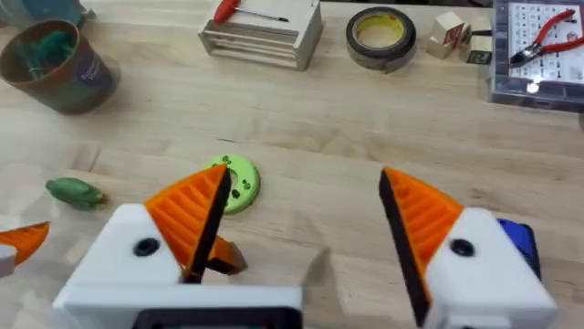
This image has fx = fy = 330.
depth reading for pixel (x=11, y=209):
20.6 inches
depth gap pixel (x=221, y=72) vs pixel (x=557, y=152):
5.7 inches
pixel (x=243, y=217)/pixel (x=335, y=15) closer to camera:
pixel (x=243, y=217)
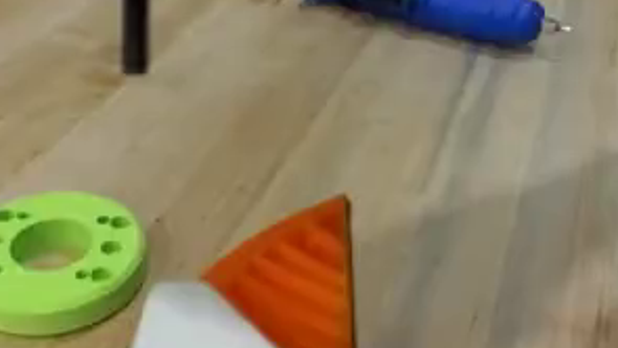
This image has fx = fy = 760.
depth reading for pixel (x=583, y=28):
26.3 inches
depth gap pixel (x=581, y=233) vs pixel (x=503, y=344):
2.8 inches
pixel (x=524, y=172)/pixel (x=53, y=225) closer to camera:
pixel (x=53, y=225)
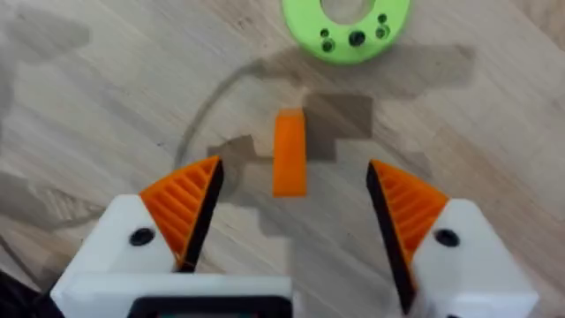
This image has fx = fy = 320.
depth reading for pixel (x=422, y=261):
5.7 inches
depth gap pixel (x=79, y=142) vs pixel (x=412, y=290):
5.0 inches
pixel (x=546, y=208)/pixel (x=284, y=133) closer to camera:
pixel (x=284, y=133)
